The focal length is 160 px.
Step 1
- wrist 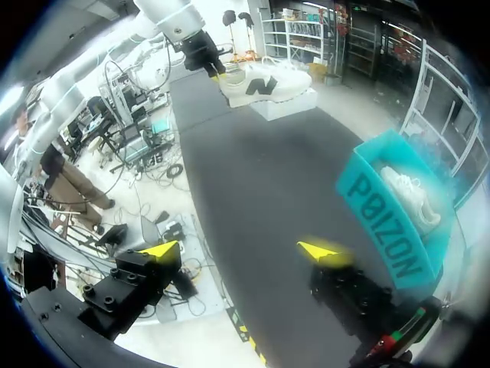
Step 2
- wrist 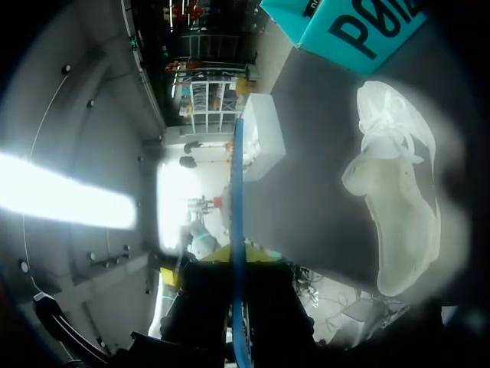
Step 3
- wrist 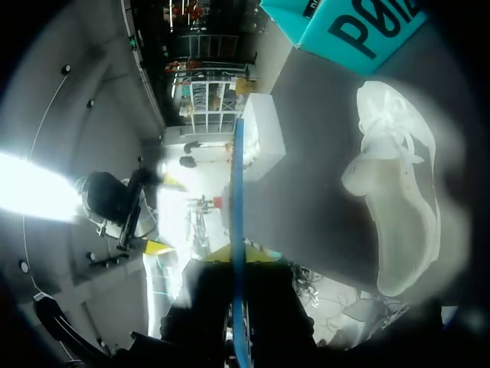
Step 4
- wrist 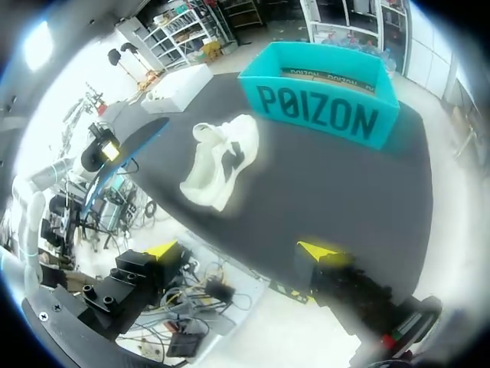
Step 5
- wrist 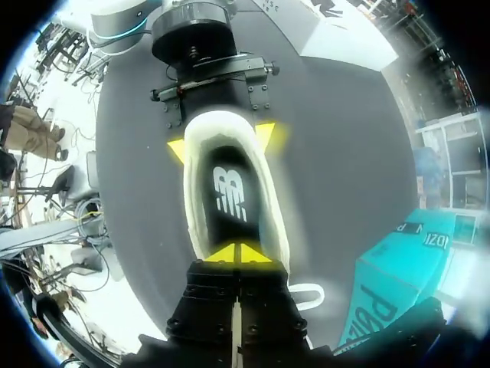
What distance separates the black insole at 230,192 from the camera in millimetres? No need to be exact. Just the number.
166
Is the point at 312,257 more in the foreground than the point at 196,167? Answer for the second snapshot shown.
yep
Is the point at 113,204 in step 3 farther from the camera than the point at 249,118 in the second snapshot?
nope
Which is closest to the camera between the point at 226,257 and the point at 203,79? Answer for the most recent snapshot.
point at 226,257
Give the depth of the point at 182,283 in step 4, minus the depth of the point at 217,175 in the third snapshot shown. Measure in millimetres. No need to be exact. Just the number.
-4134
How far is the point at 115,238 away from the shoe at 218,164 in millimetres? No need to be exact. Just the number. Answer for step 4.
2290
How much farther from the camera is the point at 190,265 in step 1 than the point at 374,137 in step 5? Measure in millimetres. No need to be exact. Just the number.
750
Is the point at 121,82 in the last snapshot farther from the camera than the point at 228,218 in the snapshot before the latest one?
nope
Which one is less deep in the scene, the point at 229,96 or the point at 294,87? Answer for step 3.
point at 294,87
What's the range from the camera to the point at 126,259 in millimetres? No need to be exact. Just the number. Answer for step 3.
2745
